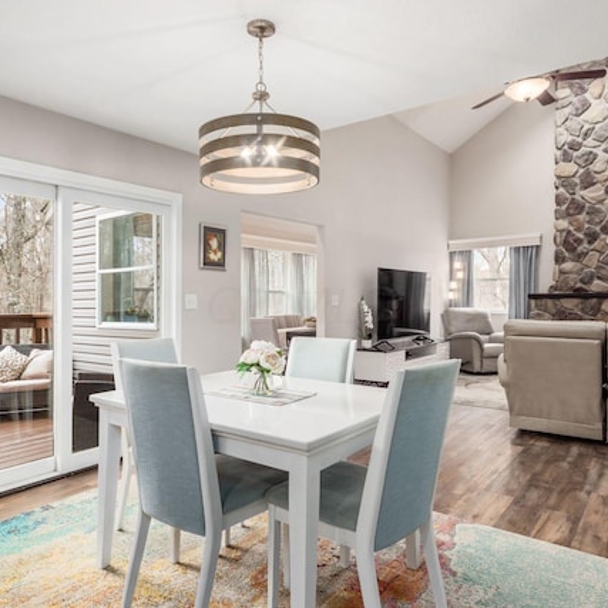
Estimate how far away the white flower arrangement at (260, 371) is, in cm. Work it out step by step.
Endpoints: (260, 340), (260, 395)
Actual span: about 23.9 cm
Span in pixels = 395 - 340 = 55 px
Focal length: about 510 px
Distance = focal length * actual span / span in pixels = 510 * 23.9 / 55 = 221.6 cm
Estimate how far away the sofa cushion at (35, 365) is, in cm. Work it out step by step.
Endpoints: (20, 375), (50, 375)
Actual span: about 18.9 cm
Span in pixels = 50 - 20 = 30 px
Distance = focal length * actual span / span in pixels = 510 * 18.9 / 30 = 321.3 cm
